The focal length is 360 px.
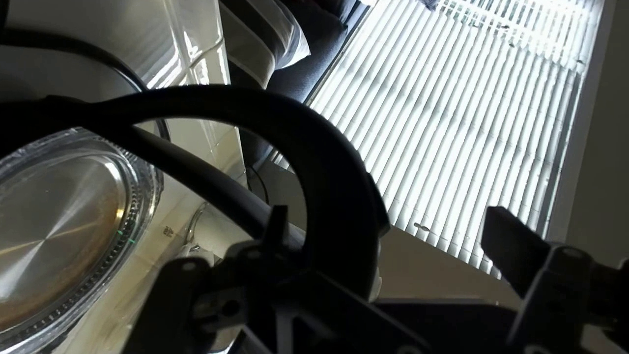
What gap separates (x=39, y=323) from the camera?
0.760ft

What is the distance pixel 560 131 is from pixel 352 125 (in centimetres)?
94.3

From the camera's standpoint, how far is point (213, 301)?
11.0 centimetres

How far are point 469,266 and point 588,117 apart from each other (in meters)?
0.912

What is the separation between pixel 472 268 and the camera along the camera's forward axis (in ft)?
4.417

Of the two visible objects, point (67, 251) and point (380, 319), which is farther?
point (67, 251)

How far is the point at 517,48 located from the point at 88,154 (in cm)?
206.8

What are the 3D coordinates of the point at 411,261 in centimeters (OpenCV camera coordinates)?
(34.8, 31.0, 134.1)

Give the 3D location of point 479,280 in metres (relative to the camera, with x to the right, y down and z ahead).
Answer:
(0.597, 0.377, 1.330)

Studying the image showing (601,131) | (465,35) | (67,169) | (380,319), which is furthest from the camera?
(465,35)

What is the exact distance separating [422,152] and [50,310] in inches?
57.07

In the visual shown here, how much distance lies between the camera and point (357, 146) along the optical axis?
1.529 meters

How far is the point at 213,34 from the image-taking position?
329 millimetres

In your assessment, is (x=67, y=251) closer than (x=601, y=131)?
Yes

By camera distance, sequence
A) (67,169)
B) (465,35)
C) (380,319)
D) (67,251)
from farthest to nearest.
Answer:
1. (465,35)
2. (67,251)
3. (67,169)
4. (380,319)

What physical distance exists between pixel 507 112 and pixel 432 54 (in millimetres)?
445

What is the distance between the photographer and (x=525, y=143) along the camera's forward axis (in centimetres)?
158.2

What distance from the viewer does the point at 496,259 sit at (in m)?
0.148

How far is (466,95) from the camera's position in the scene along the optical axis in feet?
5.471

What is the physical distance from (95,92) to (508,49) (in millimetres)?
2010

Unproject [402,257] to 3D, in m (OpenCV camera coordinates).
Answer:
(0.316, 0.297, 1.345)

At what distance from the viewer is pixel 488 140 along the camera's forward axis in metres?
1.576

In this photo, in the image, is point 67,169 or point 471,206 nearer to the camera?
point 67,169
